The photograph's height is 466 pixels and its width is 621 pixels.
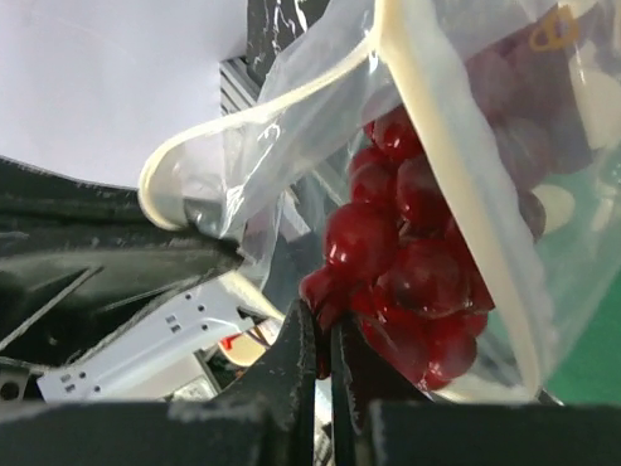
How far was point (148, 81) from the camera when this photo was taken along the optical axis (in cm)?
64.8

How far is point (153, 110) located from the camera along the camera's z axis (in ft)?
2.252

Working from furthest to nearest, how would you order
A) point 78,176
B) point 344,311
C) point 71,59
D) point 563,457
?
point 78,176 > point 71,59 > point 344,311 > point 563,457

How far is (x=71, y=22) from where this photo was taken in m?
0.541

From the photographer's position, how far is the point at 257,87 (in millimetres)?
638

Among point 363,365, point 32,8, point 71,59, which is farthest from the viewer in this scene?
point 71,59

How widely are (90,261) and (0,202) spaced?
25 millimetres

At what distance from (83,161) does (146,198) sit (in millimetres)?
626

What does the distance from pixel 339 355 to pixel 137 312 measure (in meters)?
0.081

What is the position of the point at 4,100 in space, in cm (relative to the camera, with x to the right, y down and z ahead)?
(-34.0, -14.7, 56.1)

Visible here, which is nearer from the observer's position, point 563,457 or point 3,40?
point 563,457

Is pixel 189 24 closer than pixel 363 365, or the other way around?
pixel 363 365

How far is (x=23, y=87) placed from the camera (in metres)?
0.563

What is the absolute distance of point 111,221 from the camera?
129mm

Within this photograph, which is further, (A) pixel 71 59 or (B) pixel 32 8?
(A) pixel 71 59

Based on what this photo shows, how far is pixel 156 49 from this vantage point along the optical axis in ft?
2.038

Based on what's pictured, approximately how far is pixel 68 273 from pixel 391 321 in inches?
3.50

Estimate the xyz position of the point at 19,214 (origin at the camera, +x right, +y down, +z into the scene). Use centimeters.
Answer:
(-7.3, -0.5, 12.6)

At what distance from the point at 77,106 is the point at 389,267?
1.953 ft

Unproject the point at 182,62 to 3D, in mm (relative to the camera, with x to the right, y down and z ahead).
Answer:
(-168, -223, 656)

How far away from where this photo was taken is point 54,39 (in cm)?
54.5

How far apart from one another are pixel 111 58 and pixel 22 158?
0.169m

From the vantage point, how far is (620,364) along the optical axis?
296 mm
